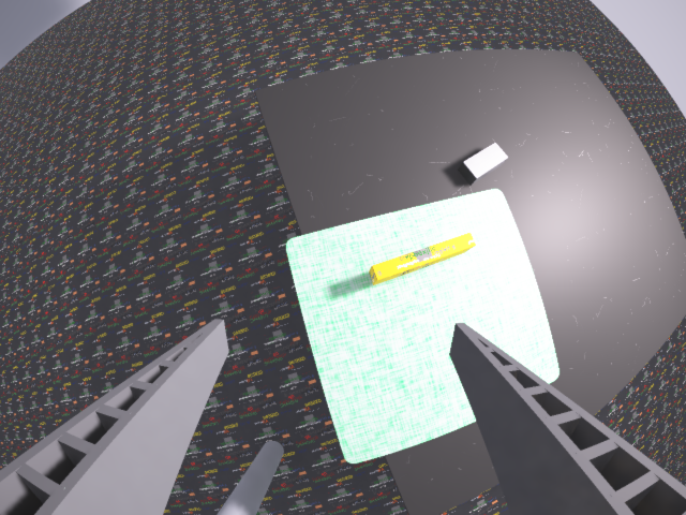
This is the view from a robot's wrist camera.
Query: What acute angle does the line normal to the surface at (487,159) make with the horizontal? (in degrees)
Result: 90
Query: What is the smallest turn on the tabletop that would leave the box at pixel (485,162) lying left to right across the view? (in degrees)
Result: 34
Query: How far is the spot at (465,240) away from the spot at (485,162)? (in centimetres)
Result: 17
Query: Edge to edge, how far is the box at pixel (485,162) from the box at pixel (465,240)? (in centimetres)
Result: 11
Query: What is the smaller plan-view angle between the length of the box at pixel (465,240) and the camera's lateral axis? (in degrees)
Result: 19
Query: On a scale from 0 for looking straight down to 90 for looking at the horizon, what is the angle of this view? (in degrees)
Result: 14
